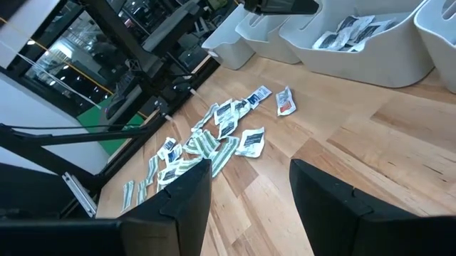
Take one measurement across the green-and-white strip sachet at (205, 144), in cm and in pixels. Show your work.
Physical size ≈ 3.9 cm
Endpoints: (199, 150), (213, 137)
Apparent size = √((213 - 199)² + (150 - 137)²) = 19 px
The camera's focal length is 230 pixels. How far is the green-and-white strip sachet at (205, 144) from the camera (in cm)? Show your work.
Distance from the camera = focal length × physical size / apparent size = 230 × 3.9 / 19 = 47.2 cm
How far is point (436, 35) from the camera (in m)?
0.174
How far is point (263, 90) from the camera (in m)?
0.434
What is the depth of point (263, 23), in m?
0.545
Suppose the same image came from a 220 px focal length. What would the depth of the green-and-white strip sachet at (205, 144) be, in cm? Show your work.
Distance from the camera = focal length × physical size / apparent size = 220 × 3.9 / 19 = 45.2 cm
